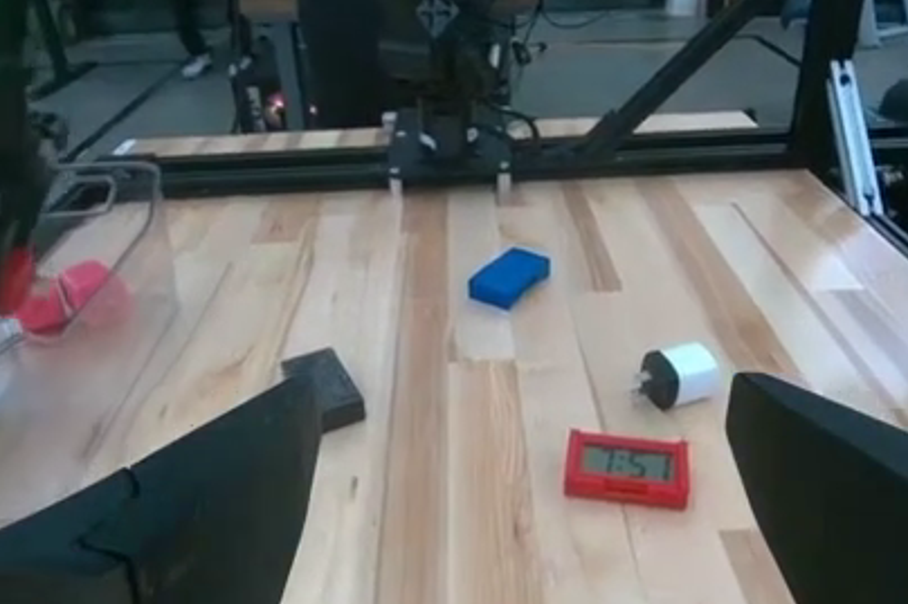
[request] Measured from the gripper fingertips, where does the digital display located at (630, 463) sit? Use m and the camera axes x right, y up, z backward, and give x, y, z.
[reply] (0.075, -0.077, -0.273)
